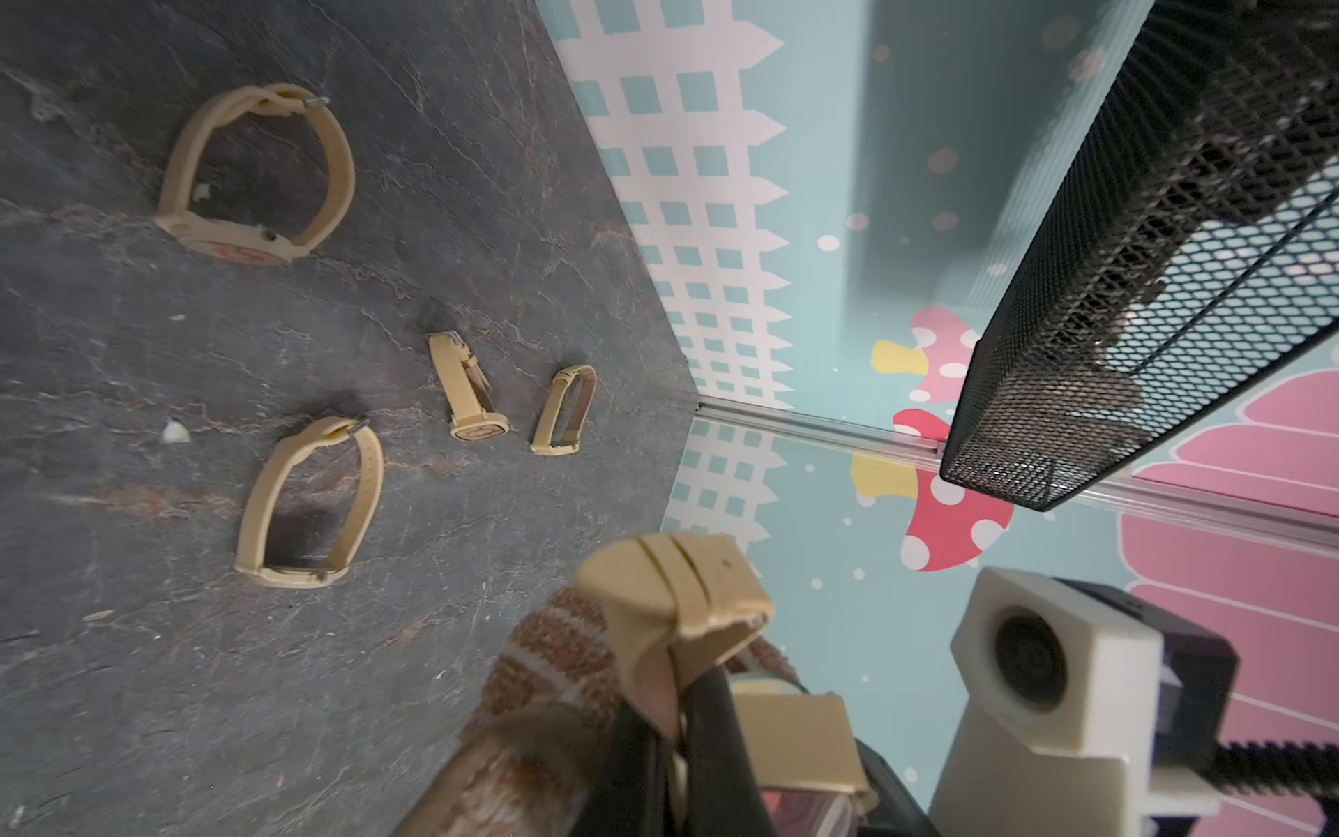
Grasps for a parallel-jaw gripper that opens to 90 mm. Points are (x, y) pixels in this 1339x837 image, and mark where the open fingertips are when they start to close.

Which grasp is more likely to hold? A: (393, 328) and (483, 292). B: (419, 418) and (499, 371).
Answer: B

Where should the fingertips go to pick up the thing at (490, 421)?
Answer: [[425, 405], [493, 371]]

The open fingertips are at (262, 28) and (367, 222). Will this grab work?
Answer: No

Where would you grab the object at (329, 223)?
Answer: [[151, 84], [345, 236]]

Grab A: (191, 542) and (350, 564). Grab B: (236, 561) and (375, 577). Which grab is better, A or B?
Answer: A

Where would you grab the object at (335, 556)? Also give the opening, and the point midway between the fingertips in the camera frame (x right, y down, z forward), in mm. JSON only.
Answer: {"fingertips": [[195, 534], [379, 518]], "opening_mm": 80, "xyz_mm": [-178, 52, 222]}

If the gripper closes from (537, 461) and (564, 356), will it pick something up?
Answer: Yes

